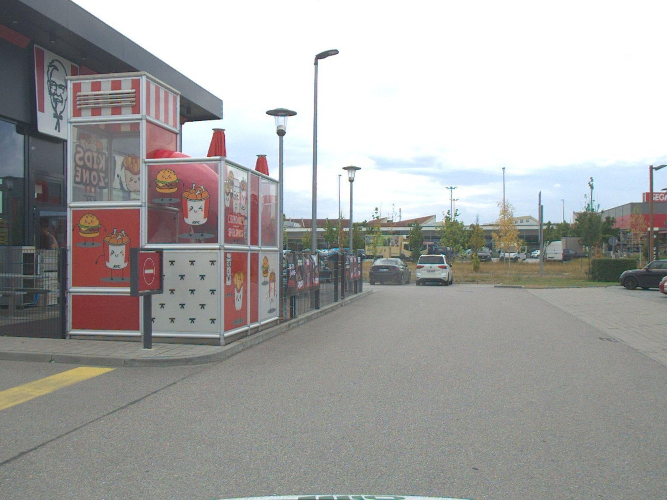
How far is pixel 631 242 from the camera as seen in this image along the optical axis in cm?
6986

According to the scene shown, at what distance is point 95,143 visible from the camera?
1054 centimetres

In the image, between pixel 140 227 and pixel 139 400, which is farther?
pixel 140 227

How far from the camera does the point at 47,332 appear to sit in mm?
10733

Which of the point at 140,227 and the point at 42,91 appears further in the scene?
the point at 42,91

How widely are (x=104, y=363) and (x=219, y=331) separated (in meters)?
1.75

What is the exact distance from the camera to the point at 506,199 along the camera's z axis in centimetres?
7225

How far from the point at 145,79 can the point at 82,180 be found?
1.80 meters

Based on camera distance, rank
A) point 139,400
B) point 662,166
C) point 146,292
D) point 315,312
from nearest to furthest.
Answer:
1. point 139,400
2. point 146,292
3. point 315,312
4. point 662,166

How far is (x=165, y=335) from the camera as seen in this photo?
9573mm

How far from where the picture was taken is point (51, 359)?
8.41 meters

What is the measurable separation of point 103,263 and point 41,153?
787 cm

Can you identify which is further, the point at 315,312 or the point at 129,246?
the point at 315,312

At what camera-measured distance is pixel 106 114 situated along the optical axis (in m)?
9.79

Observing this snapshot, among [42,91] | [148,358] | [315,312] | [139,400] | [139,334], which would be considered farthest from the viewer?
[42,91]

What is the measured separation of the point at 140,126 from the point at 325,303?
8349 millimetres

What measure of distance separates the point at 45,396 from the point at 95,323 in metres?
3.20

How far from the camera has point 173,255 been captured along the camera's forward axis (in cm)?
959

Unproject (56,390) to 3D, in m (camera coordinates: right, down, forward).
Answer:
(-2.85, 1.38, 6.86)

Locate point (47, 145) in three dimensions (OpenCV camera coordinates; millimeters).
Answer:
(-7098, -2482, 16510)

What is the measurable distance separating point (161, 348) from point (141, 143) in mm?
2828

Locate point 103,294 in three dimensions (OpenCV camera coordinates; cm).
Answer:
(-337, 62, 978)

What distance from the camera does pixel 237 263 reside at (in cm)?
1000
